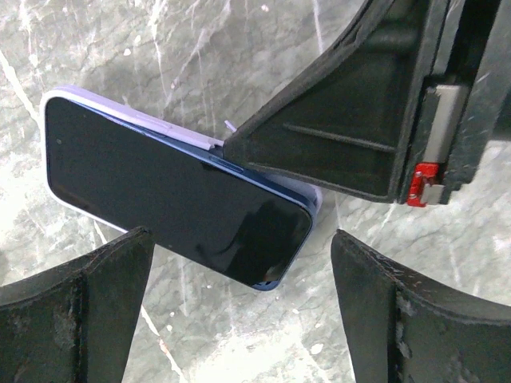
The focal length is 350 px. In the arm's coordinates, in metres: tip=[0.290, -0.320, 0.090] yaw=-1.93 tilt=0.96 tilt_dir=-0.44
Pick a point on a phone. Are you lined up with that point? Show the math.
Phone: pixel (174, 199)
Spot straight below the gripper: (237, 231)
Error right in the picture ≈ -0.033 m
Error up in the picture ≈ 0.016 m
Picture right, in the arm's axes = (cos(yaw), sin(yaw)) = (cos(-1.93), sin(-1.93)) = (-0.352, -0.936)
Picture up, in the arm's axes = (-sin(yaw), cos(yaw)) = (0.936, -0.352)
Move = error right × picture right + error up × picture up = -0.033 × (-0.352, -0.936) + 0.016 × (0.936, -0.352) = (0.027, 0.025) m
Goal = tip + move = (0.290, -0.320) + (0.027, 0.025) = (0.317, -0.295) m
Distance to move = √(0.027² + 0.025²) = 0.037 m
Lined up (within 0.02 m)? 0.037 ≥ 0.02, so no
